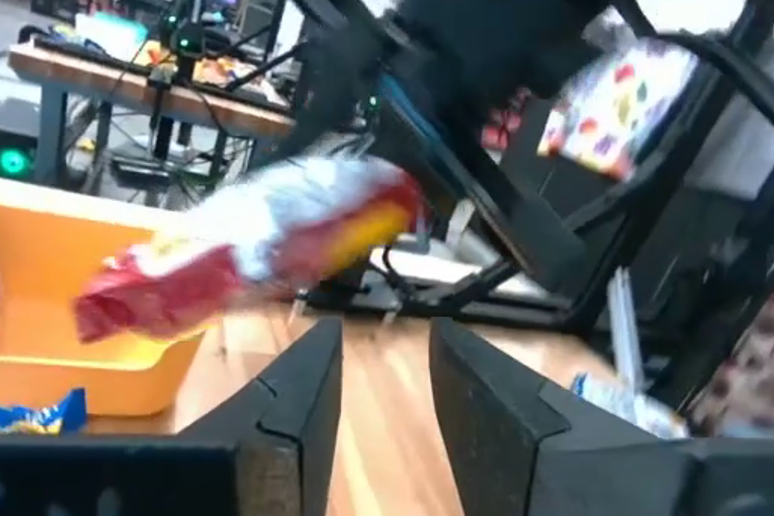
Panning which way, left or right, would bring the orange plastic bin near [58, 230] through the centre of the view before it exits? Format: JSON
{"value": "left"}

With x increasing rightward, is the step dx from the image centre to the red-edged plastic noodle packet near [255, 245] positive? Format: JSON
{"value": "no"}

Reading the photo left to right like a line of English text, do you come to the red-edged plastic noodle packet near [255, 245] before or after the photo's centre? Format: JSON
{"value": "before"}

